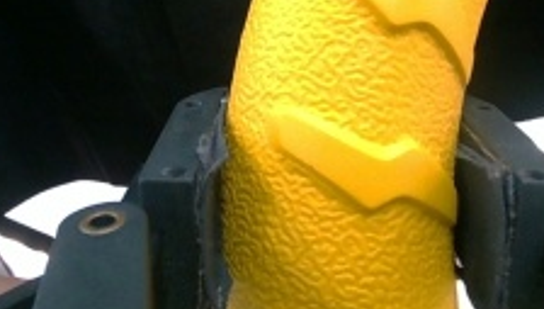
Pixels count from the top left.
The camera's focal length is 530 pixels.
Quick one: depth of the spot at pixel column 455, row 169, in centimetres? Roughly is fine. Its depth is about 9 centimetres.
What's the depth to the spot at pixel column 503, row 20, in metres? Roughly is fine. About 1.21 metres.
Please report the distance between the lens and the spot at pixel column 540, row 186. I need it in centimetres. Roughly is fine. Around 7 centimetres.
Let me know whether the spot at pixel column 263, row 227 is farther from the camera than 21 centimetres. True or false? False.
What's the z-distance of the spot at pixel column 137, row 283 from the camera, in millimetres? Looks like 62 millimetres.
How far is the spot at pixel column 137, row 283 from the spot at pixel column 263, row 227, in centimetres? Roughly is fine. Close to 3 centimetres.
